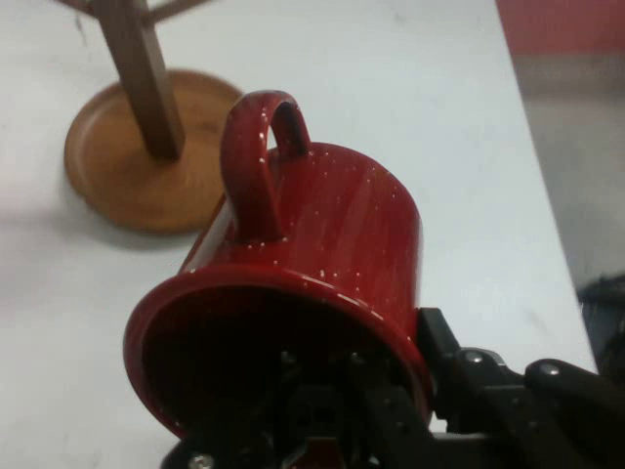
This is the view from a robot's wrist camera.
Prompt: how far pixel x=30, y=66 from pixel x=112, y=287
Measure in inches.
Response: About 9.1in.

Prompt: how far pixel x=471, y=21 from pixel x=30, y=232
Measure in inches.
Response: About 16.4in.

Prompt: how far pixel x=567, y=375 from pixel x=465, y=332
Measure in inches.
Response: About 10.8in.

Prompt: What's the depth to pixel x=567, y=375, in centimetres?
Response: About 13.6cm.

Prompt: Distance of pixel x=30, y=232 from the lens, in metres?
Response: About 0.436m.

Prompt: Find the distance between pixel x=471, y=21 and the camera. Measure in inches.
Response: About 21.6in.

